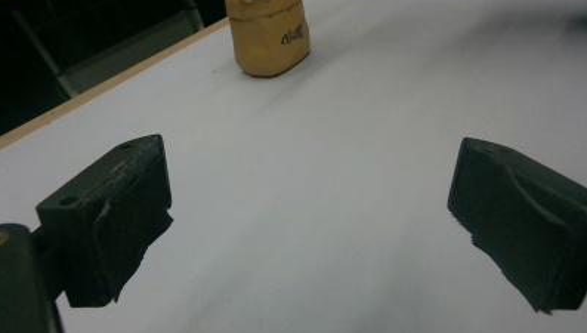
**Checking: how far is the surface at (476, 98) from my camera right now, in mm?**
242 mm

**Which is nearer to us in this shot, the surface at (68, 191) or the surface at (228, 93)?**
The surface at (68, 191)

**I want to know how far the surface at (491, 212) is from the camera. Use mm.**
82 mm

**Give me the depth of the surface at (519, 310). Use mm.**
133 mm

